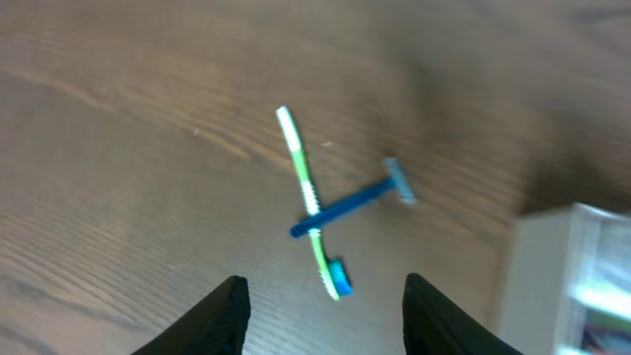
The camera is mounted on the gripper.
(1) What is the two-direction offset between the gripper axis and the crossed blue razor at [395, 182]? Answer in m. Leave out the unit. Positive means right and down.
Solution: 0.074, 0.065
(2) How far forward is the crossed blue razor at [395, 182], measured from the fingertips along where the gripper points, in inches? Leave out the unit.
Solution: 7.8
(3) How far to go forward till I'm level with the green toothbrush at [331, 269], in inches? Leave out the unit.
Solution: 6.0
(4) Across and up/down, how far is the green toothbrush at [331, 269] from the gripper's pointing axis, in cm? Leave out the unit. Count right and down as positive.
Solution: 1.3, 12.9
